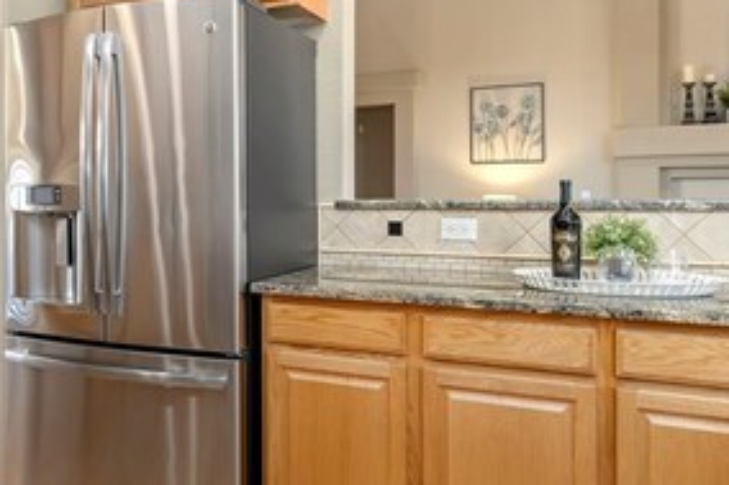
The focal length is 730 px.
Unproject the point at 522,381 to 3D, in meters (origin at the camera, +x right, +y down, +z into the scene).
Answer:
(0.38, 0.36, 2.11)

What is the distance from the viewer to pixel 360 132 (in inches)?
264

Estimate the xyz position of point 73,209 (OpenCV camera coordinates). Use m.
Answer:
(-1.00, -0.11, 2.35)

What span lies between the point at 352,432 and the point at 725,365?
944 millimetres

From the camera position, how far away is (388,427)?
2219 millimetres

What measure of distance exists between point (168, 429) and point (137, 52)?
123 centimetres

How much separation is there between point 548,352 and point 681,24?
15.4 feet

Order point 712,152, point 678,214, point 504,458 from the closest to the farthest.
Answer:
point 504,458, point 678,214, point 712,152

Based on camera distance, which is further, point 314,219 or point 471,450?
point 314,219

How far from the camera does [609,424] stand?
207cm

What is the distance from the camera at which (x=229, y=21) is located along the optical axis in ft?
7.17

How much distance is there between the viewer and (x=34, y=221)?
7.91ft

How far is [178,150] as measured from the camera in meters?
2.25

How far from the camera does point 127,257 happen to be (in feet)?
7.59

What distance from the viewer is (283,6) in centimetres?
264

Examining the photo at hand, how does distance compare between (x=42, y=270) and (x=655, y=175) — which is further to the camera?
(x=655, y=175)

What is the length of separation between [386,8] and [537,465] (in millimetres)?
4966

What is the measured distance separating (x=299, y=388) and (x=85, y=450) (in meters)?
0.78

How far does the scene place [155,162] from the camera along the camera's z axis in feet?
7.45

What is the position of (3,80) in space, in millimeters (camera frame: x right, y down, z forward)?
(-1349, -605, 2486)

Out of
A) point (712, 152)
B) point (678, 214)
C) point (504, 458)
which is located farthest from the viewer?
point (712, 152)

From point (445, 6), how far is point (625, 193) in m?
2.00

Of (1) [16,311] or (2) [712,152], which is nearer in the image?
(1) [16,311]
